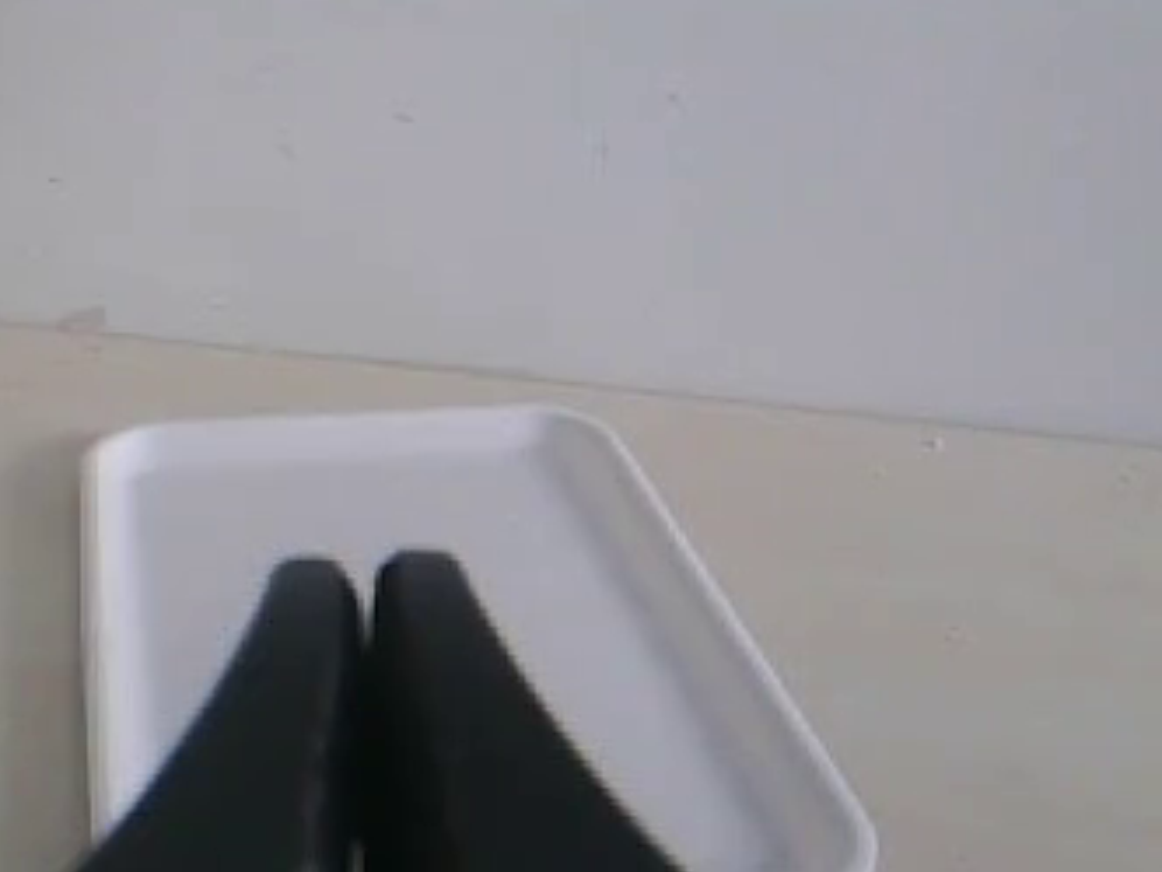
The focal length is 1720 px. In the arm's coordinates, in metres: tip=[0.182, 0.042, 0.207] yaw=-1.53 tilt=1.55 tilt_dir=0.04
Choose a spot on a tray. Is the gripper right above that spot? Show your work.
Tray: at (582, 621)
Spot straight below the gripper: below the picture
Gap right in the picture ~ 0.074 m
Gap up in the picture ~ 0.360 m
Picture right, in the arm's axes = (cos(yaw), sin(yaw)) = (cos(-1.53), sin(-1.53)) = (0.041, -0.999)
Picture up, in the arm's axes = (-sin(yaw), cos(yaw)) = (0.999, 0.041)
Move = gap right * picture right + gap up * picture up = 0.074 * (0.041, -0.999) + 0.360 * (0.999, 0.041) = (0.363, -0.059) m
Target = tip + move = (0.182, 0.042) + (0.363, -0.059) = (0.545, -0.017) m
Distance to move = sqrt(0.363**2 + (-0.059)**2) = 0.368 m
Lined up (within 0.02 m)? 0.368 >= 0.02, so no
